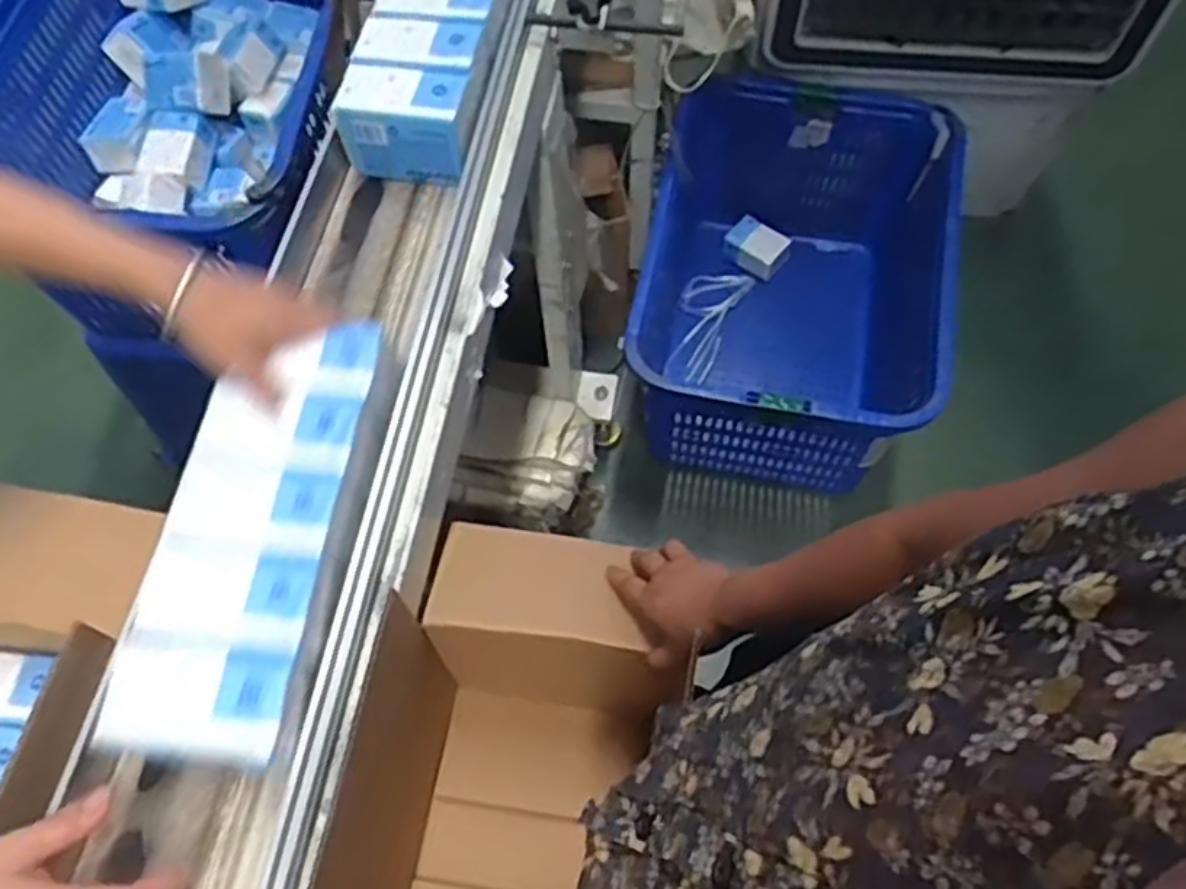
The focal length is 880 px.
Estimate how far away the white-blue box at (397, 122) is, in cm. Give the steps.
Opposite edges: (332, 114), (477, 114)
Actual size ≈ 14.1 cm
Apparent size = 477 − 332 = 145 px
Depth = focal length × actual size ÷ apparent size = 880 × 14.1 ÷ 145 = 85.6 cm
